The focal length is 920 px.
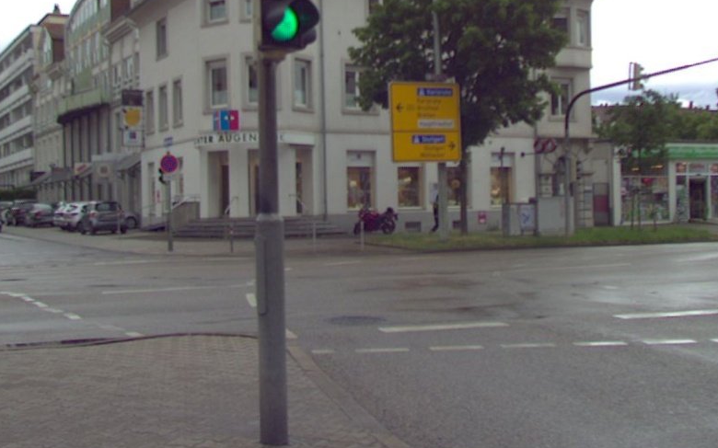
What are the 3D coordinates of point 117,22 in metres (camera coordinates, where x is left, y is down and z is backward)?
(14.96, -12.12, -55.66)

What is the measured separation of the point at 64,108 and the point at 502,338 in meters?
54.5

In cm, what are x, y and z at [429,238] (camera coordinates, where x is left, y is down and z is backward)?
(-272, 55, -3625)

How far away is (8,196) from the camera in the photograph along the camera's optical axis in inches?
2992

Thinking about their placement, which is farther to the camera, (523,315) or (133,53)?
(133,53)

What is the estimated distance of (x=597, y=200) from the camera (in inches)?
1940

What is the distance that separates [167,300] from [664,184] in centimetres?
4126

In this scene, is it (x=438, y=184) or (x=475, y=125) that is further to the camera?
(x=438, y=184)

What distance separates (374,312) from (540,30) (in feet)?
67.2

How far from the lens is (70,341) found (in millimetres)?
9804

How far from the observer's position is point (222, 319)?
11.4 metres

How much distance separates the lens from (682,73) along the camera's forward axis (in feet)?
93.7

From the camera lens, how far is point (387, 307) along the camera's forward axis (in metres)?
12.5

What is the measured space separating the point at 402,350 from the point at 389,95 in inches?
906

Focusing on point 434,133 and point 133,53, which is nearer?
point 434,133

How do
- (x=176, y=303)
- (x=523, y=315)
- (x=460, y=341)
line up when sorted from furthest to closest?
(x=176, y=303) > (x=523, y=315) > (x=460, y=341)

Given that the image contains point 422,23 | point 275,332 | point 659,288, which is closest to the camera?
point 275,332

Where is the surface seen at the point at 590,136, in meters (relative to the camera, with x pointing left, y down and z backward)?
(-11.09, -4.11, -44.93)

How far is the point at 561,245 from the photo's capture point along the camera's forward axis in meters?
32.5

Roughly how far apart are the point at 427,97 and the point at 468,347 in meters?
20.9

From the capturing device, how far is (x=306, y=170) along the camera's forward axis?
122ft

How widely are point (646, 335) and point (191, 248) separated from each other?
2453cm

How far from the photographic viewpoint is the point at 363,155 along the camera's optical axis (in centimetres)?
3844
